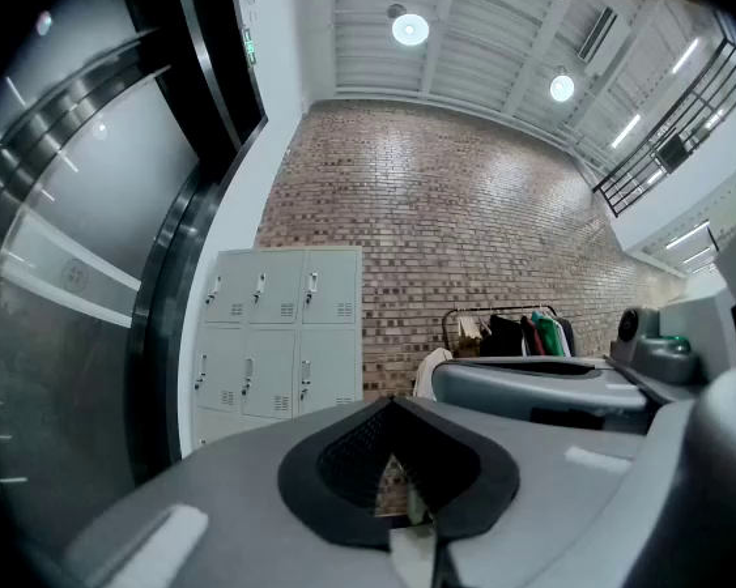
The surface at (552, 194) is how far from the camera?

203cm

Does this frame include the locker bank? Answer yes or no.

yes

